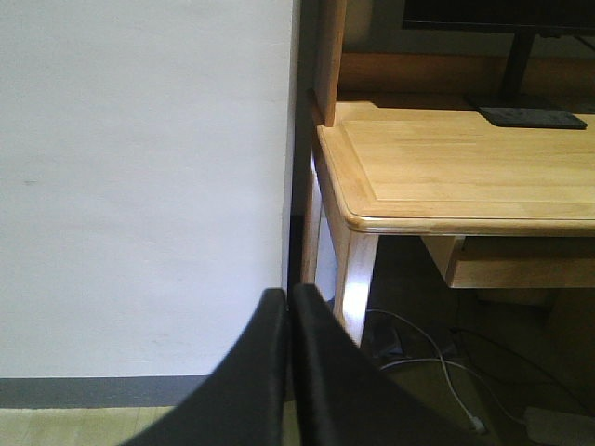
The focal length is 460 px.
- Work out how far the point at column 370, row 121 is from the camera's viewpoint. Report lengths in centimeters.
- Estimated at 82.6 centimeters.
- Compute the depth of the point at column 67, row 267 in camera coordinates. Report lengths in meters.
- Close to 0.904 meters.
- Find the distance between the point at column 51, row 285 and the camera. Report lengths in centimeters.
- Somewhere near 92.4 centimeters.
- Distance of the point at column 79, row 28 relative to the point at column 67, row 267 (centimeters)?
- Close to 45.7 centimeters.
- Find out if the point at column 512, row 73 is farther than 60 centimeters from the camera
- yes
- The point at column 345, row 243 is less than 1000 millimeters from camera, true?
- yes
